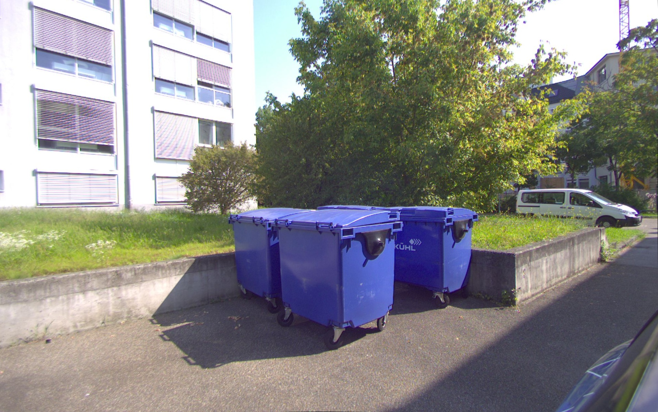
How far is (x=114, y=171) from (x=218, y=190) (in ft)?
17.5

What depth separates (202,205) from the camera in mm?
14545

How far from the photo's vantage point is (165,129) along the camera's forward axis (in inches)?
656

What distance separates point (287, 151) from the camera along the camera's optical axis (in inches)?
407

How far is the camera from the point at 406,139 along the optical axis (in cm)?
866

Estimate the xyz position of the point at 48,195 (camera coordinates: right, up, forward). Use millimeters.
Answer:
(-10822, 231, 13335)

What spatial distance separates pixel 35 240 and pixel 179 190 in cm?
1227

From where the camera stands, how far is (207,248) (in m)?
5.72

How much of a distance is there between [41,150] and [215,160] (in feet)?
21.8

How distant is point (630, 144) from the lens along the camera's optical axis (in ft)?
84.7

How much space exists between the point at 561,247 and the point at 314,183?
599 cm

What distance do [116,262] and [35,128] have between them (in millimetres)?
12232

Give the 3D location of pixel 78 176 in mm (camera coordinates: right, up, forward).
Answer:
(-10177, 1023, 14075)

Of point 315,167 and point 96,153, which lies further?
point 96,153

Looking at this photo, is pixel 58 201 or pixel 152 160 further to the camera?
pixel 152 160

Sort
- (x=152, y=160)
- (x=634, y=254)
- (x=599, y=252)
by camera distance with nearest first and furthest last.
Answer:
(x=599, y=252) < (x=634, y=254) < (x=152, y=160)

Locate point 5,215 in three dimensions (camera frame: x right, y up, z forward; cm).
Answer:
(-897, -36, 957)

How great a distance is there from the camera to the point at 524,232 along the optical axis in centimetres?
629

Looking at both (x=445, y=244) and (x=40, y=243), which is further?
(x=40, y=243)

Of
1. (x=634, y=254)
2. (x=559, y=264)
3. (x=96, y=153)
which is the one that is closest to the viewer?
(x=559, y=264)

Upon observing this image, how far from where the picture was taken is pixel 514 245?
5209mm

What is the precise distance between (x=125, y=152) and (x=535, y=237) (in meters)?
16.1

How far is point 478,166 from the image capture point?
9.51 meters
